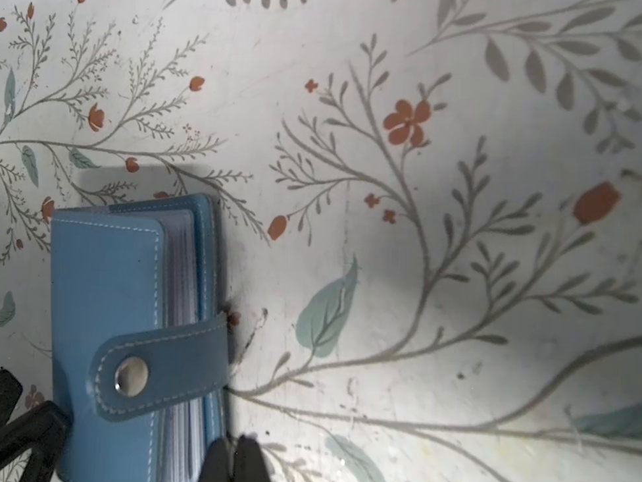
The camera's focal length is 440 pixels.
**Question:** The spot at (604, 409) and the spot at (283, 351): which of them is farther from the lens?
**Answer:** For the spot at (604, 409) versus the spot at (283, 351), the deeper object is the spot at (283, 351).

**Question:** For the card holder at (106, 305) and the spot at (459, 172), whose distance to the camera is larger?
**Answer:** From the camera's viewpoint, the farther of the card holder at (106, 305) and the spot at (459, 172) is the card holder at (106, 305).

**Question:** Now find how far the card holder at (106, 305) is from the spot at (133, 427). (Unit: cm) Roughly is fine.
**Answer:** The distance of the spot at (133, 427) from the card holder at (106, 305) is about 4 centimetres.

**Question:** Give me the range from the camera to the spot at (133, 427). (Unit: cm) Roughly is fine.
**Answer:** The spot at (133, 427) sits 15 centimetres from the camera.

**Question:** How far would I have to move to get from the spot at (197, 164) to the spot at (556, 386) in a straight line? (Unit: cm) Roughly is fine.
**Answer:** The segment joining the spot at (197, 164) and the spot at (556, 386) has a length of 13 centimetres.

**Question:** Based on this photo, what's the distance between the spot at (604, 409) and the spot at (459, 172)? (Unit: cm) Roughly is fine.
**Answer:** The vector from the spot at (604, 409) to the spot at (459, 172) has a length of 6 centimetres.

